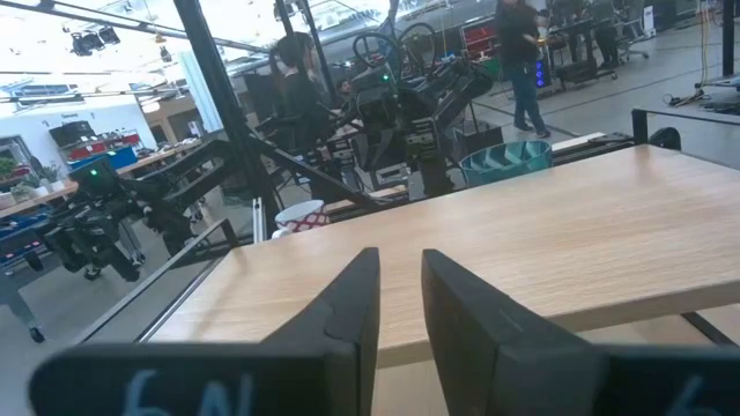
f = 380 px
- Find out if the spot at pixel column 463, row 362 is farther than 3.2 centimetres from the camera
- yes
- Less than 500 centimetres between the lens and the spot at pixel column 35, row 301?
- yes
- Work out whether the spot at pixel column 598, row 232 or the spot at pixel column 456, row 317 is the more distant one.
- the spot at pixel column 598, row 232
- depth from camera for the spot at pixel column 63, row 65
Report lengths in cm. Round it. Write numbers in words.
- three hundred five centimetres
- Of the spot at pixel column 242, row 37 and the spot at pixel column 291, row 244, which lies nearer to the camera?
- the spot at pixel column 291, row 244
